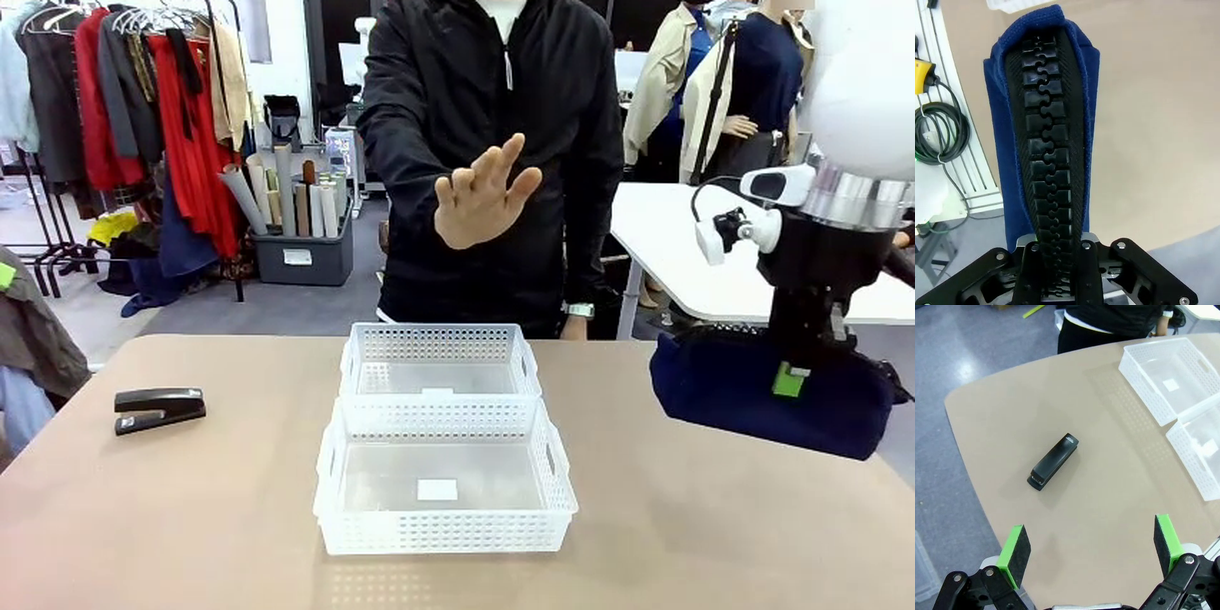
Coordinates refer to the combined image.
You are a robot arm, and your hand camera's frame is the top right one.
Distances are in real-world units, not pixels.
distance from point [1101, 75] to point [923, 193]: 43.5 cm.
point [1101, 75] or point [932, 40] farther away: Point [932, 40].
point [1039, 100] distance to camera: 6.9 cm.
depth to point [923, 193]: 43.5 cm.
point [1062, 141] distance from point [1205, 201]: 46.3 cm.
